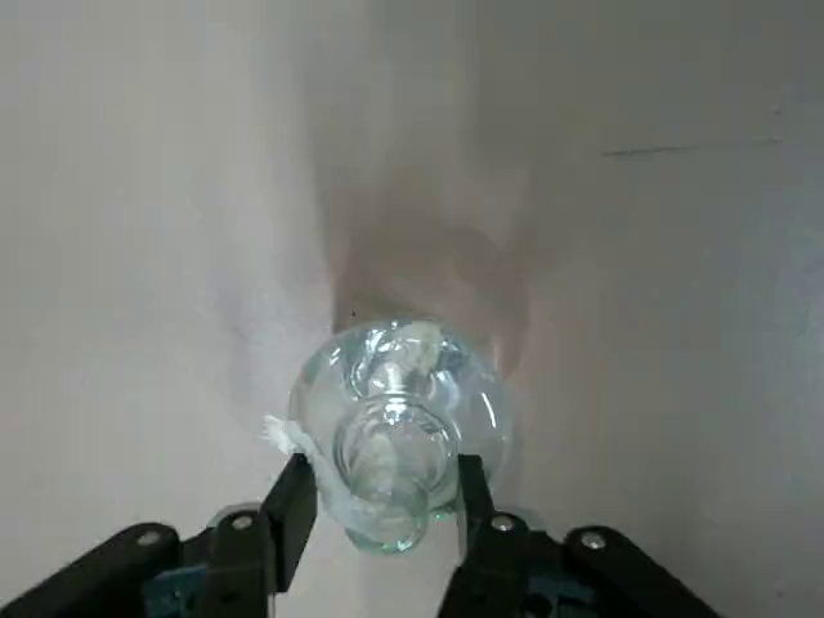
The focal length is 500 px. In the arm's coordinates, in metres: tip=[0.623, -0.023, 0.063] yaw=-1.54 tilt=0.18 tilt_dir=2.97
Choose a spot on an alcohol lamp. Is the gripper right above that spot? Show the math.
Alcohol lamp: pixel (395, 433)
Spot straight below the gripper: (387, 478)
Offset right in the picture ≈ 0.002 m
Offset up in the picture ≈ 0.012 m
Picture right, in the arm's axes = (cos(yaw), sin(yaw)) = (cos(-1.54), sin(-1.54)) = (0.031, -1.000)
Picture up, in the arm's axes = (-sin(yaw), cos(yaw)) = (1.000, 0.031)
Move = offset right · picture right + offset up · picture up = 0.002 · (0.031, -1.000) + 0.012 · (1.000, 0.031) = (0.012, -0.002) m
Goal = tip + move = (0.623, -0.023) + (0.012, -0.002) = (0.635, -0.025) m
Distance to move = √(0.012² + (-0.002)²) = 0.012 m
Lined up (within 0.02 m)? 0.012 < 0.02, so yes
